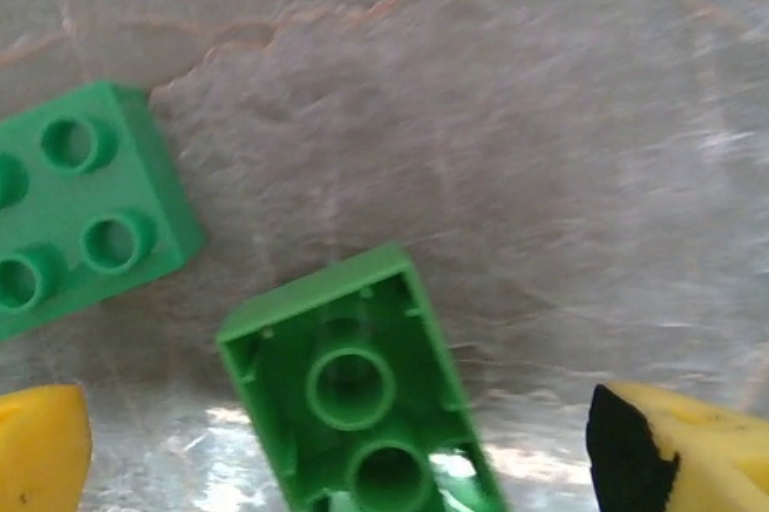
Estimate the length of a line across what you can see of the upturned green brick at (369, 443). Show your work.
Real size ≈ 3.2 cm
Edge pixels: (279, 481), (466, 404)
Size in pixels = √((466 - 279)² + (481 - 404)²) = 202 px
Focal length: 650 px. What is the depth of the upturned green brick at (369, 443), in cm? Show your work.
Depth = focal length · real size / size in pixels = 650 · 3.2 / 202 = 10.3 cm
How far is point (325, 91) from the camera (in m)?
0.118
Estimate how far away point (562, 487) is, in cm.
12.3
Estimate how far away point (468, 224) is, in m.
0.120
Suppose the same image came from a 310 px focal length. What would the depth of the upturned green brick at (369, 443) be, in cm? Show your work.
Depth = focal length · real size / size in pixels = 310 · 3.2 / 202 = 4.9 cm
